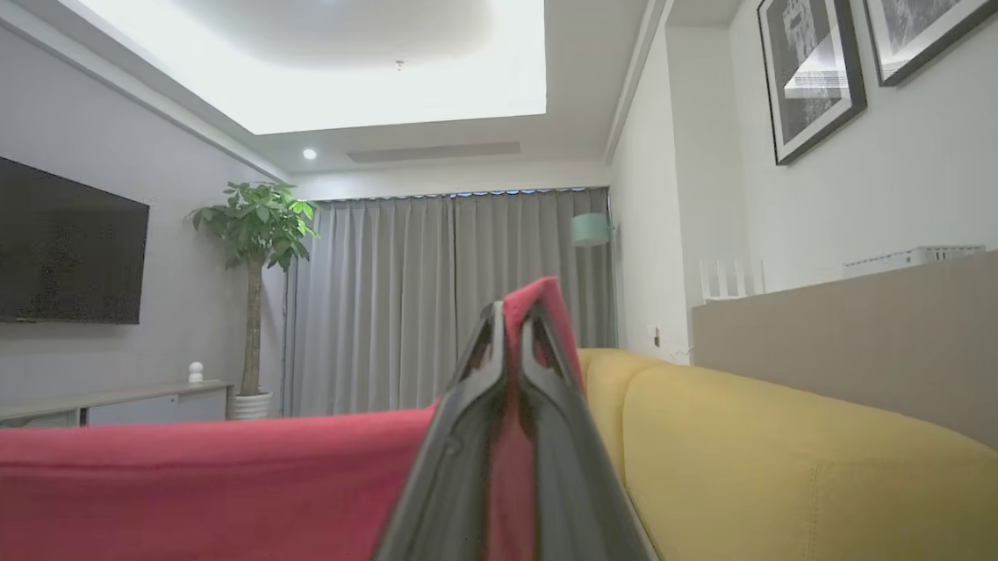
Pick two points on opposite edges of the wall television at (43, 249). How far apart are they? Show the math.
Actual span ≈ 69.8 cm
Edge pixels: (40, 321), (48, 172)
Apparent span = √((48 - 40)² + (321 - 172)²) = 149 px
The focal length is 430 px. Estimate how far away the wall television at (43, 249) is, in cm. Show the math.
Depth = focal length · actual span / apparent span = 430 · 69.8 / 149 = 201.4 cm
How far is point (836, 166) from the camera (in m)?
1.198
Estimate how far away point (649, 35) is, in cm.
212.6
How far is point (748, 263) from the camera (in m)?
1.696
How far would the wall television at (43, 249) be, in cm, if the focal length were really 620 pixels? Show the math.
Depth = focal length · actual span / apparent span = 620 · 69.8 / 149 = 290.4 cm
